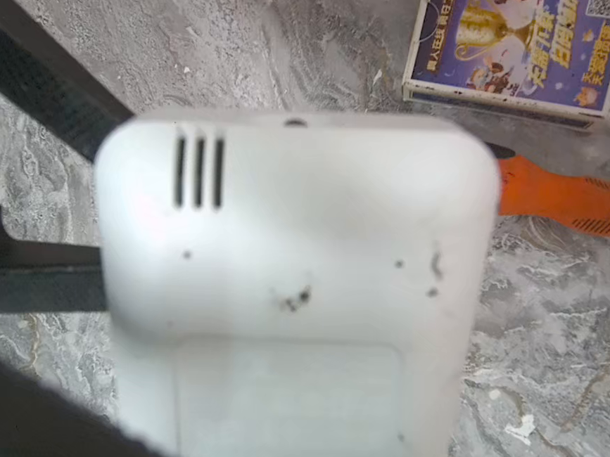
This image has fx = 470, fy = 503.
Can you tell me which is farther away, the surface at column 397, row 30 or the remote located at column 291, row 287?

surface at column 397, row 30

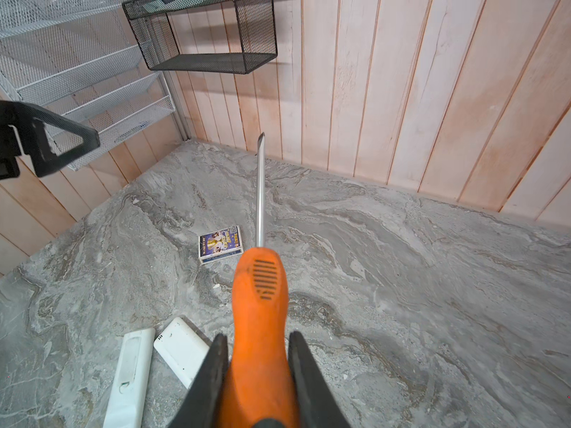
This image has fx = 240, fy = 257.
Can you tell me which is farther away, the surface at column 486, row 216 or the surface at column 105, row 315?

surface at column 486, row 216

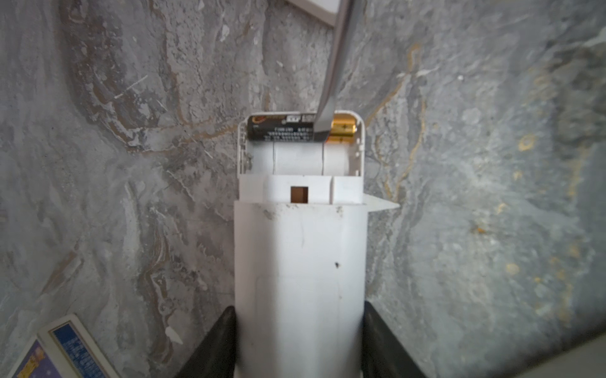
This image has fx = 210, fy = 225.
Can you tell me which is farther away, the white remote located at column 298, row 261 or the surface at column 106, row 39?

surface at column 106, row 39

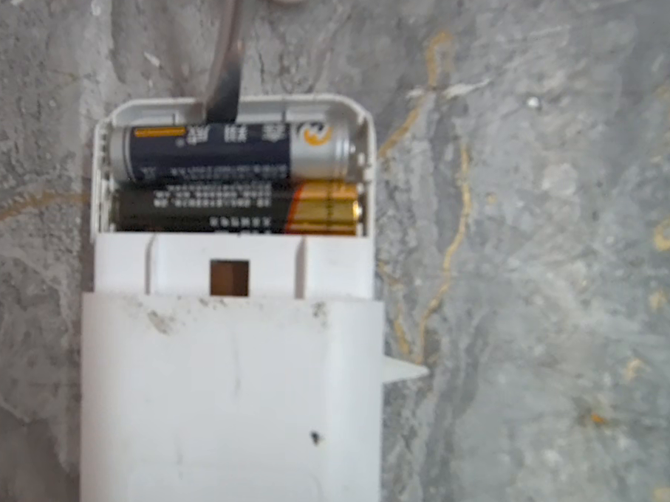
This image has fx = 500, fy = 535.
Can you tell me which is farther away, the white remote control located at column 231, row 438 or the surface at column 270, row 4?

surface at column 270, row 4

